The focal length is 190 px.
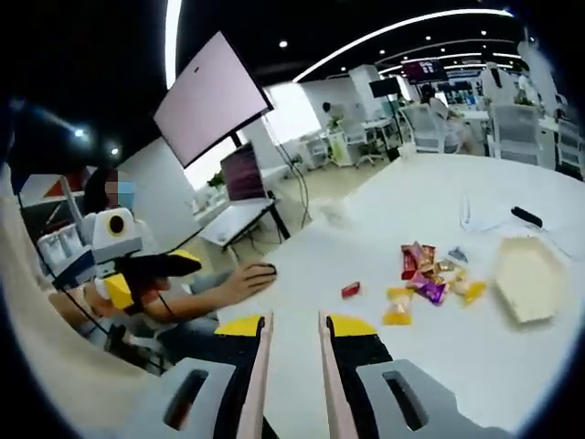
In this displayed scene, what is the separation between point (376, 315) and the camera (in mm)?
297

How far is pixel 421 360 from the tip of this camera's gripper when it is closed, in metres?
0.230

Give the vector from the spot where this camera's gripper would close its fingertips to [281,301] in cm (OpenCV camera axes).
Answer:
(-4.4, 11.7, 29.6)

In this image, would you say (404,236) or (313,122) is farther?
(313,122)

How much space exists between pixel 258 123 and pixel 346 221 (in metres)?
4.654

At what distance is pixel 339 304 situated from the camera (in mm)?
356

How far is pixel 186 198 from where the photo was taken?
371.6 centimetres

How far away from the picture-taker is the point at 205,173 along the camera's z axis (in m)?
3.846

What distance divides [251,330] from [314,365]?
0.845 ft

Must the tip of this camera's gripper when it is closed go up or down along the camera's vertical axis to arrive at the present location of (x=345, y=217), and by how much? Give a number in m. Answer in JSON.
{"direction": "up", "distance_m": 0.088}

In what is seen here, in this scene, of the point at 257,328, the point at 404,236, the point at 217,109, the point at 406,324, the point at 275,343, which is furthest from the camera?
the point at 217,109

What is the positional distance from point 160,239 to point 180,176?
1492 millimetres

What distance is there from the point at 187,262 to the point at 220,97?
0.595 metres

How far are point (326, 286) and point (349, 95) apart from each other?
6573 millimetres

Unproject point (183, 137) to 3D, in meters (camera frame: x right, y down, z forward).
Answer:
(-0.509, -0.404, 0.699)

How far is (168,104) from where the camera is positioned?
1.933ft

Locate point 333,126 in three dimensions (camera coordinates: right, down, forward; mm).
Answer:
(801, -2163, 3725)

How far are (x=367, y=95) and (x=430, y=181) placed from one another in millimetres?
5890

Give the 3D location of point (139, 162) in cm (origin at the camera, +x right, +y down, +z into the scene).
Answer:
(-342.3, -141.4, 302.1)

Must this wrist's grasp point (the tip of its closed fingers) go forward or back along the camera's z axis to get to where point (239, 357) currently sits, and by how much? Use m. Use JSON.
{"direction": "back", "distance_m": 0.067}

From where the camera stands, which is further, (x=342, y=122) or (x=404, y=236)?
(x=342, y=122)

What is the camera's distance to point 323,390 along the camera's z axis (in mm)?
215

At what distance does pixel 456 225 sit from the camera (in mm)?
363

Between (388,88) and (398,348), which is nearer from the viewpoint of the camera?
(398,348)

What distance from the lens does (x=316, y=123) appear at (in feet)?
16.236

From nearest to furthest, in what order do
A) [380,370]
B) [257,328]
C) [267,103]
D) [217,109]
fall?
[380,370] < [257,328] < [267,103] < [217,109]

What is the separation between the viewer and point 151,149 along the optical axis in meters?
3.087
